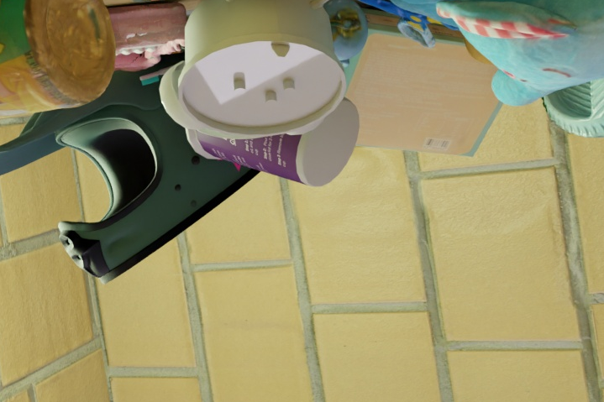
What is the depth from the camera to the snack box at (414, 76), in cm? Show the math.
Edge pixels: (347, 96), (495, 96)
Actual size parallel to the image plane ≈ 14.8 cm
Apparent size = 495 − 347 = 148 px
Focal length ≈ 770 px
Depth = focal length × actual size ÷ apparent size = 770 × 14.8 ÷ 148 = 77.0 cm
